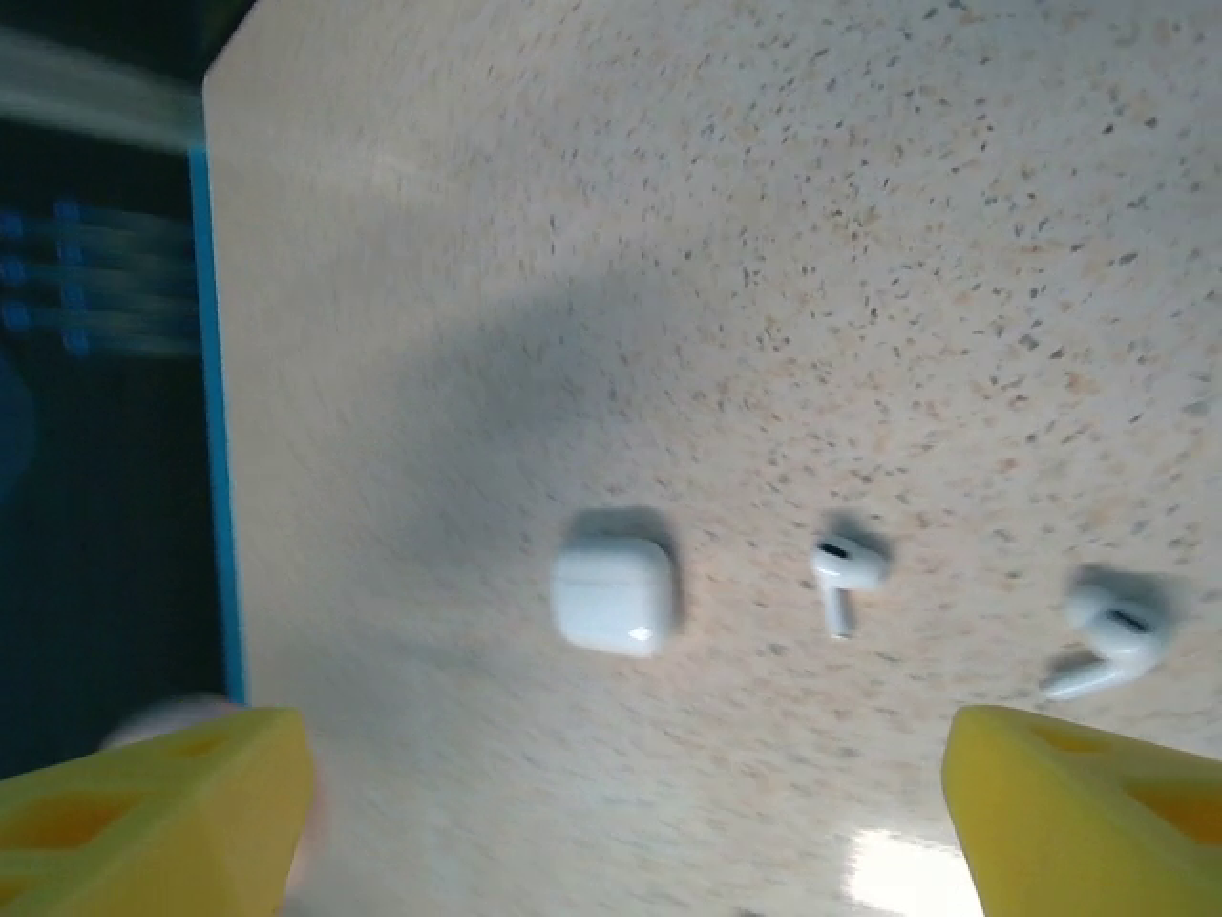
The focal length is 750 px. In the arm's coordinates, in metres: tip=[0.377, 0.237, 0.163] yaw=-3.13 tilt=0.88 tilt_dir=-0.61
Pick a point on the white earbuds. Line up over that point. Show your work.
White earbuds: at (841, 566)
Going straight down, the gripper lands at: (1018, 593)
Gap right in the picture ≈ -0.045 m
Gap up in the picture ≈ 0.005 m
Picture right, in the arm's axes = (cos(yaw), sin(yaw)) = (cos(-3.13), sin(-3.13)) = (-1.000, -0.012)
Picture up, in the arm's axes = (-sin(yaw), cos(yaw)) = (0.012, -1.000)
Move = gap right · picture right + gap up · picture up = -0.045 · (-1.000, -0.012) + 0.005 · (0.012, -1.000) = (0.045, -0.004) m
Target = tip + move = (0.377, 0.237) + (0.045, -0.004) = (0.422, 0.233) m
Length of the move = √(0.045² + (-0.004)²) = 0.045 m
Lined up already (within 0.02 m)? 0.045 ≥ 0.02, so no
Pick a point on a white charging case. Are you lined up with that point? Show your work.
White charging case: at (615, 595)
Going straight down, the gripper lands at: (1018, 593)
Gap right in the picture ≈ -0.131 m
Gap up in the picture ≈ -0.011 m
Picture right, in the arm's axes = (cos(yaw), sin(yaw)) = (cos(-3.13), sin(-3.13)) = (-1.000, -0.012)
Picture up, in the arm's axes = (-sin(yaw), cos(yaw)) = (0.012, -1.000)
Move = gap right · picture right + gap up · picture up = -0.131 · (-1.000, -0.012) + (-0.011) · (0.012, -1.000) = (0.131, 0.013) m
Target = tip + move = (0.377, 0.237) + (0.131, 0.013) = (0.508, 0.250) m
Length of the move = √(0.131² + 0.013²) = 0.132 m
Lined up (within 0.02 m)? 0.132 ≥ 0.02, so no
